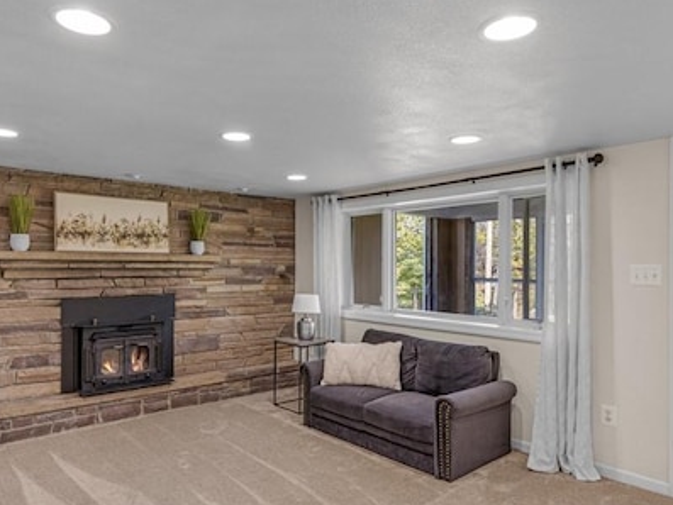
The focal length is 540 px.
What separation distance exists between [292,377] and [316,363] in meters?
1.43

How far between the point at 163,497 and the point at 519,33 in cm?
303

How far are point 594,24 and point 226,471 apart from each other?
10.6 feet

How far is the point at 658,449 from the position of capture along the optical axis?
3.42 m

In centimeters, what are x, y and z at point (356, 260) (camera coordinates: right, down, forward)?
(21, 9, 588)

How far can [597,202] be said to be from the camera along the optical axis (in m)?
3.72

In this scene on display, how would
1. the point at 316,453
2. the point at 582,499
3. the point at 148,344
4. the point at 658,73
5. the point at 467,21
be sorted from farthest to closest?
the point at 148,344 > the point at 316,453 > the point at 582,499 > the point at 658,73 > the point at 467,21

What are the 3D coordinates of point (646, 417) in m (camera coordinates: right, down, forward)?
(1.95, 1.05, 3.48)

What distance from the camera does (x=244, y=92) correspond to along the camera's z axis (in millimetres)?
2388

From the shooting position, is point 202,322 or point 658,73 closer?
point 658,73

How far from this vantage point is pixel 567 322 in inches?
147

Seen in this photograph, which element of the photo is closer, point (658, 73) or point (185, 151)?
point (658, 73)

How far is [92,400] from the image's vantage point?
4501mm

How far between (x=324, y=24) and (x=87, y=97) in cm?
134

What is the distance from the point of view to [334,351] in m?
4.75

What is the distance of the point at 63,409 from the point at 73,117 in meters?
2.66

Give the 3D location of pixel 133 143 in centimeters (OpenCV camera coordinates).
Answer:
(-130, -69, 340)

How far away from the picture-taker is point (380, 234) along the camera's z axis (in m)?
5.70

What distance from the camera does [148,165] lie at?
414 centimetres

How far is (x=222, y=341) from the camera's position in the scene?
18.6 ft

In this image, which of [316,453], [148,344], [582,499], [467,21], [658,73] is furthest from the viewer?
[148,344]

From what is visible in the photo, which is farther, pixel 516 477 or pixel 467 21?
pixel 516 477

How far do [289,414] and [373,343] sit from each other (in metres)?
1.04
